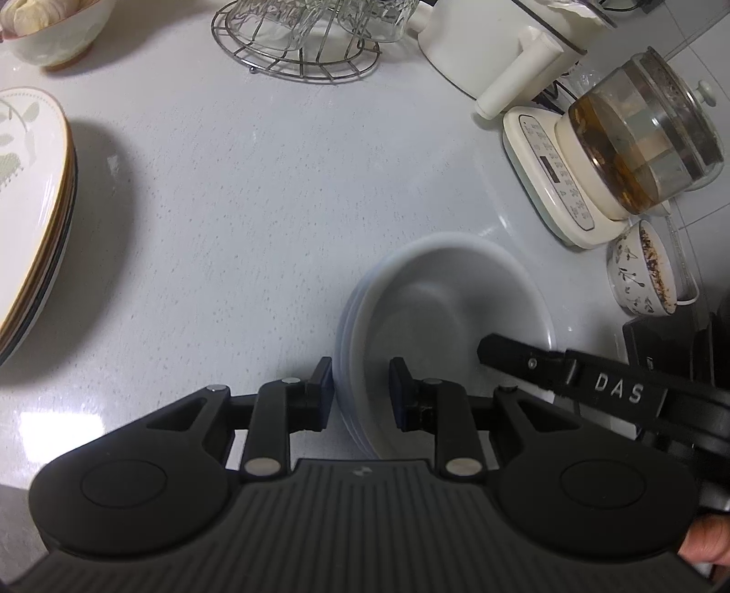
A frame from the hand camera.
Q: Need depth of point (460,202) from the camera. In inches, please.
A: 10.4 in
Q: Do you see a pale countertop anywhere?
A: Yep
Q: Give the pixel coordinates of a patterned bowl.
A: (639,273)
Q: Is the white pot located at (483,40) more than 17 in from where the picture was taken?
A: Nope
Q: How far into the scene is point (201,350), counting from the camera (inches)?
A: 6.3 in
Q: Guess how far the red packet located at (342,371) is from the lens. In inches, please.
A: No red packet in view
